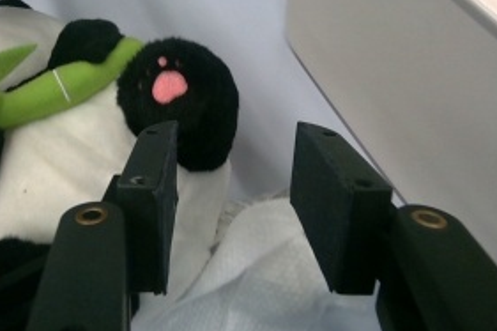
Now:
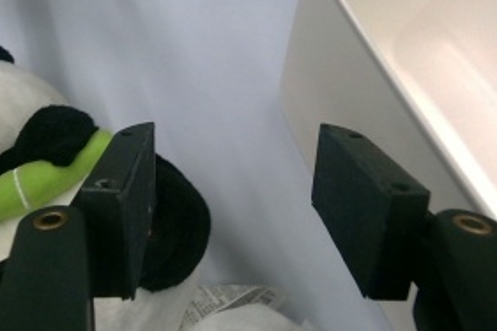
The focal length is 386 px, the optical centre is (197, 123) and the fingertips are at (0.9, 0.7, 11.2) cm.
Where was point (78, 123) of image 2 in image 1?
[107, 27]
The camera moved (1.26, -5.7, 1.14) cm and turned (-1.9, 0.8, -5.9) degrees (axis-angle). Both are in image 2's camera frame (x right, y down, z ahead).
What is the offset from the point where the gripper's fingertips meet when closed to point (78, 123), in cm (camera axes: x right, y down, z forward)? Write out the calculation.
In image 1: (107, 27)
Lens distortion: small
Corrected for the turn = (107, 27) rotated by (1.9, -0.8, 5.9) degrees = (112, 4)
Disparity in y = 4 - 123 = -119 px
Pixels from centre = 4 - 123 = -119 px
Depth = (focal length · move down - pixels from centre · move ahead) / disparity = (386 · (-5.7) - (-119) · 1.14) / (-119) = (-2200.2 - (-135.66)) / (-119) = -2064.54 / (-119) = 17.3 cm
Right of the camera = (x - centre x) · depth / focal length = (78 - 197) · 17.3 / 386 = -5.3 cm
Down from the camera = (y - centre y) · depth / focal length = (123 - 123) · 17.3 / 386 = 0.0 cm
From the fingertips = (right, down, depth) - fingertips = (-5.3, 0.0, 17.3) - (0.9, 0.7, 11.2) = (-6.2, -0.7, 6.1) cm
Between the fingers? no
